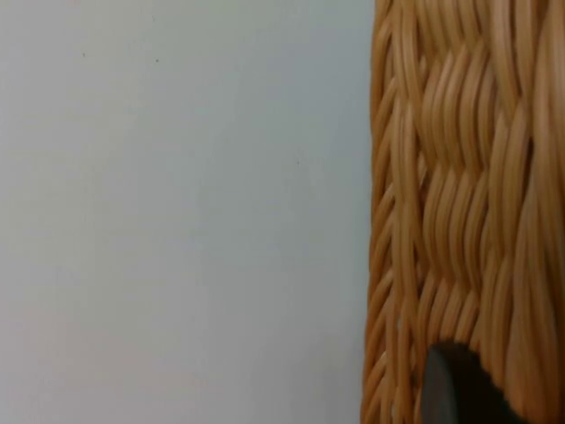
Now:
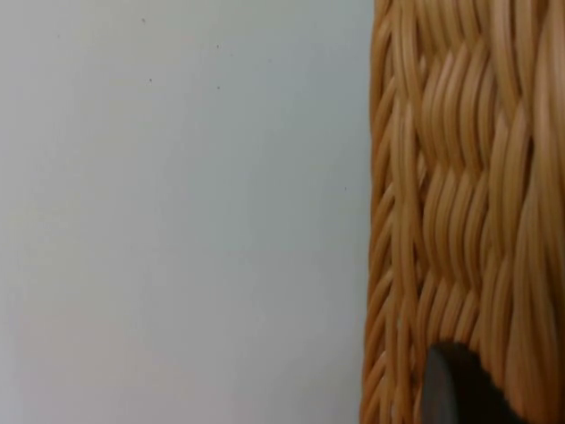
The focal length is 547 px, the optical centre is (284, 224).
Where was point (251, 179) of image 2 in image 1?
[197, 148]
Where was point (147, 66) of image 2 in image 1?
[79, 32]
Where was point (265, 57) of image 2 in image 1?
[207, 21]
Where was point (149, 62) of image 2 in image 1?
[82, 27]
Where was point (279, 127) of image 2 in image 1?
[225, 94]
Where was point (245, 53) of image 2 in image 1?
[185, 17]
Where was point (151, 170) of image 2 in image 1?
[89, 140]
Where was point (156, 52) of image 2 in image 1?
[88, 17]
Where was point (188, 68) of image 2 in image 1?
[124, 33]
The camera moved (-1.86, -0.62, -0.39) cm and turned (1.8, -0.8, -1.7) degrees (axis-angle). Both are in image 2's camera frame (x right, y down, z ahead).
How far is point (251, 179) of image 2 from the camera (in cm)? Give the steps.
Same point in image 1: (197, 148)
Lens distortion: small
With the camera's turn undone = (197, 148) rotated by (-1.8, 0.8, 1.7) degrees = (207, 163)
Disparity in x = 207 − 251 = -44 px
Pixels from centre = 207 − 284 = -77 px
Depth = (focal length × move right − pixels from centre × move ahead) ÷ disparity = (547 × (-1.86) − (-77) × (-0.39)) ÷ (-44) = (-1017.42 − 30.03) ÷ (-44) = -1047.45 ÷ (-44) = 23.8 cm
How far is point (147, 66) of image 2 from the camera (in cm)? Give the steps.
Same point in image 1: (79, 32)
Lens distortion: small
With the camera's turn undone = (79, 32) rotated by (-1.8, 0.8, 1.7) degrees = (95, 46)
Disparity in x = 95 − 147 = -52 px
Pixels from centre = 95 − 284 = -189 px
Depth = (focal length × move right − pixels from centre × move ahead) ÷ disparity = (547 × (-1.86) − (-189) × (-0.39)) ÷ (-52) = (-1017.42 − 73.71) ÷ (-52) = -1091.13 ÷ (-52) = 21.0 cm
